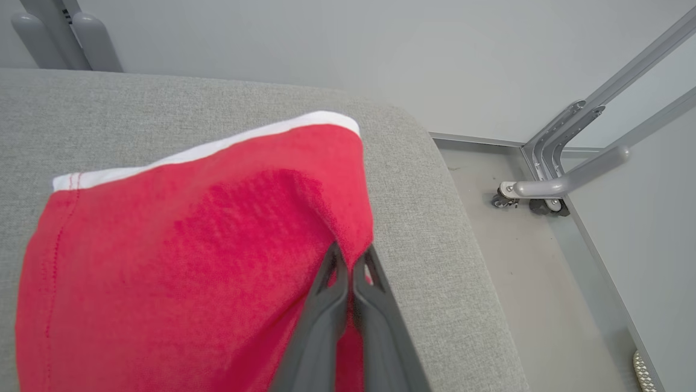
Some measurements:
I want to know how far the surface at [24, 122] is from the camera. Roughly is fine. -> 207 mm
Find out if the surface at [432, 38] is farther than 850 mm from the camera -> no
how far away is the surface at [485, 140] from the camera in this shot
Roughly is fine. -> 717 mm
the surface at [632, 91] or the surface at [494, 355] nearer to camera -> the surface at [494, 355]
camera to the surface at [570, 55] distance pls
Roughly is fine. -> 533 mm
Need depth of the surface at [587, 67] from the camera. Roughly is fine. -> 557 mm
